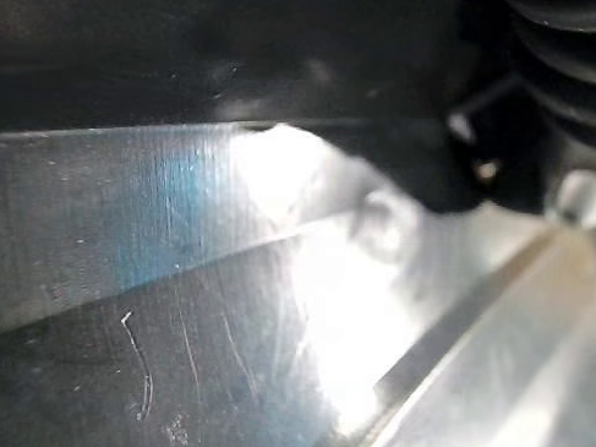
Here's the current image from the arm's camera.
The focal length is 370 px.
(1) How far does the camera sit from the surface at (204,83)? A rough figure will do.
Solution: 9 cm
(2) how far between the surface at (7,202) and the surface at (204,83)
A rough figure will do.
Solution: 4 cm
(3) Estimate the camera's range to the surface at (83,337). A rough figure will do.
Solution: 7 cm
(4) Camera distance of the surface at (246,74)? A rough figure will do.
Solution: 9 cm
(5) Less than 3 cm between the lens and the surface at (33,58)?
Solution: no
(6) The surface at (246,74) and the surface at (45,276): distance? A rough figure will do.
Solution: 6 cm
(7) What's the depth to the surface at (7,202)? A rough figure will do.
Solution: 7 cm
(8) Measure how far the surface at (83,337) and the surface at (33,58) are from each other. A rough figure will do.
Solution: 5 cm
